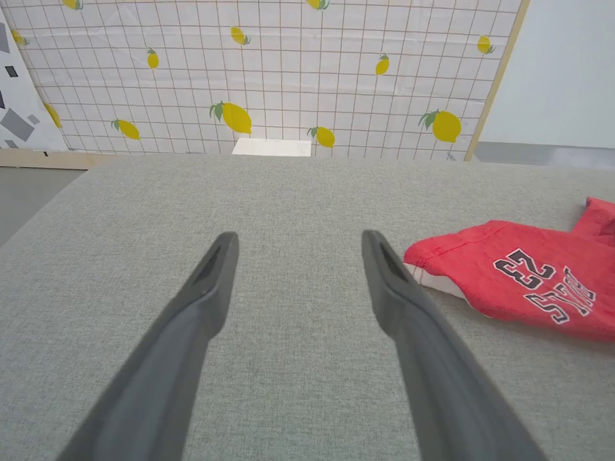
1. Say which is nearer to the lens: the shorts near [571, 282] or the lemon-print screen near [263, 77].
shorts
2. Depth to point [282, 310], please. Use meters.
0.230
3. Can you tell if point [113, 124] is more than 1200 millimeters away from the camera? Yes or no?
No
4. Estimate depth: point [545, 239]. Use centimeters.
25.7
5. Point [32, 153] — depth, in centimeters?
96.3
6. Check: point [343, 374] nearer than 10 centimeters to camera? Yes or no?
No
